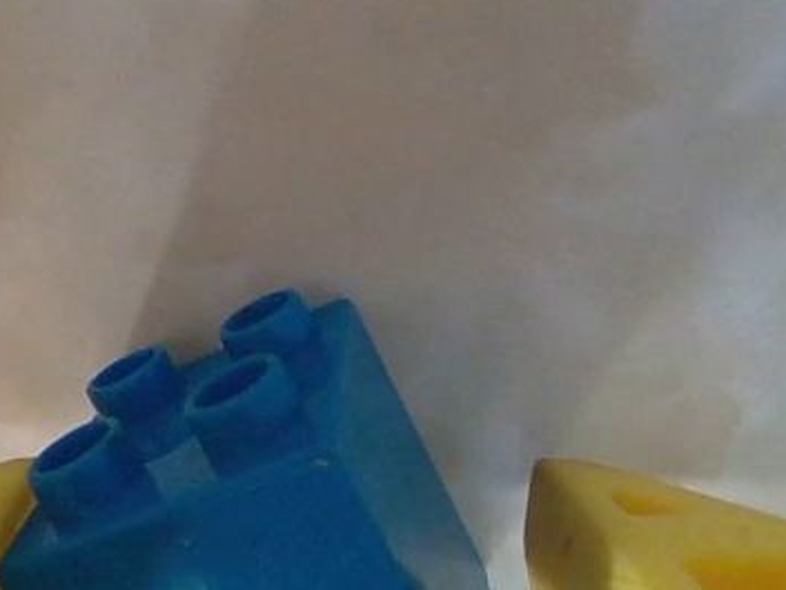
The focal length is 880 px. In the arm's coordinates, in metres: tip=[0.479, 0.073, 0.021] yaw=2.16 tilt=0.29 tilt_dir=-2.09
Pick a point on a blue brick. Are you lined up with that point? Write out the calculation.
Blue brick: at (243, 531)
Where the gripper would land: (298, 502)
Gap right in the image ≈ -0.002 m
Gap up in the image ≈ 0.010 m, ignoring height (the point only appears below the landing spot because of the viewpoint)
Image right, in the arm's axes = (cos(yaw), sin(yaw)) = (cos(2.16), sin(2.16)) = (-0.556, 0.831)
Image up, in the arm's axes = (-sin(yaw), cos(yaw)) = (-0.831, -0.556)
Move = gap right × image right + gap up × image up = -0.002 × (-0.556, 0.831) + 0.010 × (-0.831, -0.556) = (-0.007, -0.007) m
Goal = tip + move = (0.479, 0.073) + (-0.007, -0.007) = (0.472, 0.066) m
Length of the move = √((-0.007)² + (-0.007)²) = 0.010 m
Lined up (within 0.02 m)? 0.010 < 0.02, so yes
